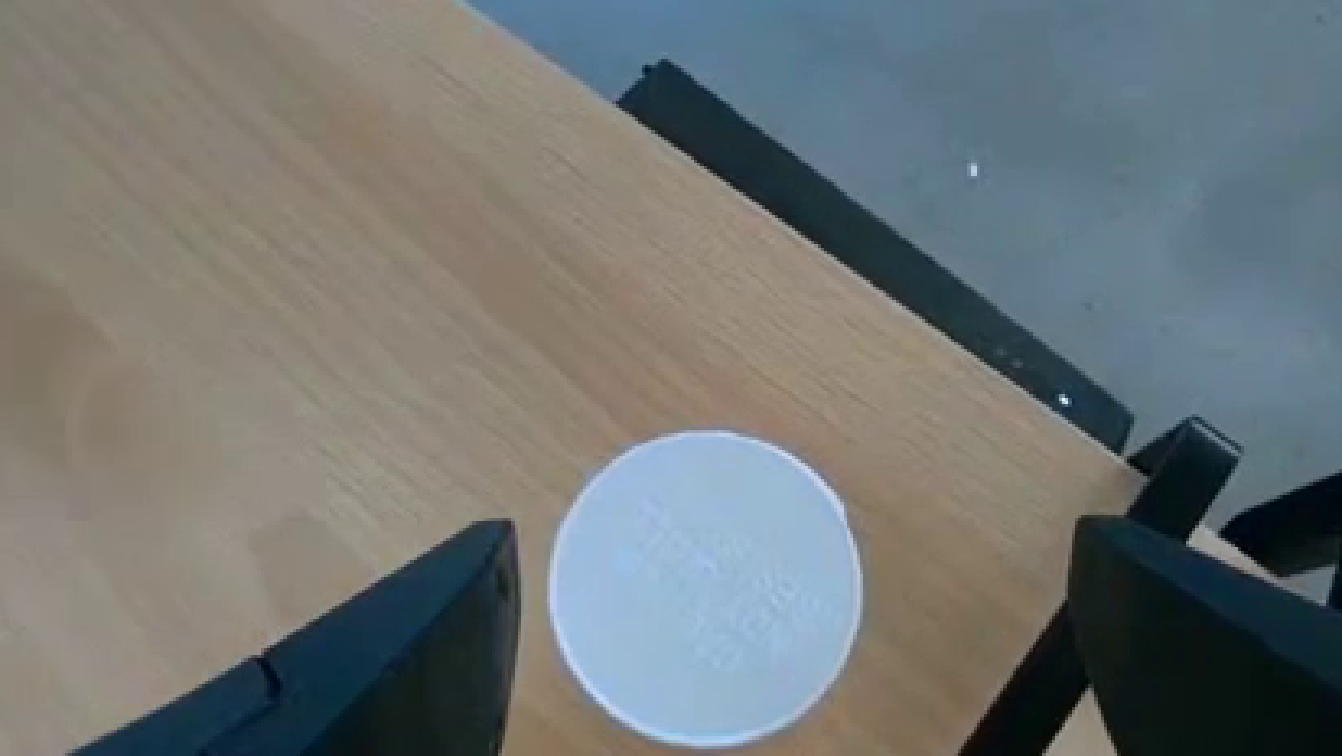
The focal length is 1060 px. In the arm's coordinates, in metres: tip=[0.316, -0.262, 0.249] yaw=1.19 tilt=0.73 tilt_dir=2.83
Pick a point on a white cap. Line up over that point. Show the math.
White cap: pixel (708, 575)
Spot straight below the gripper: (803, 617)
Error right in the picture ≈ -0.014 m
Error up in the picture ≈ 0.006 m
Picture right, in the arm's axes = (cos(yaw), sin(yaw)) = (cos(1.19), sin(1.19)) = (0.372, 0.928)
Picture up, in the arm's axes = (-sin(yaw), cos(yaw)) = (-0.928, 0.372)
Move = error right · picture right + error up · picture up = -0.014 · (0.372, 0.928) + 0.006 · (-0.928, 0.372) = (-0.011, -0.011) m
Goal = tip + move = (0.316, -0.262) + (-0.011, -0.011) = (0.305, -0.273) m
Distance to move = √((-0.011)² + (-0.011)²) = 0.016 m
Lined up before moving (within 0.02 m)? 0.016 < 0.02, so yes
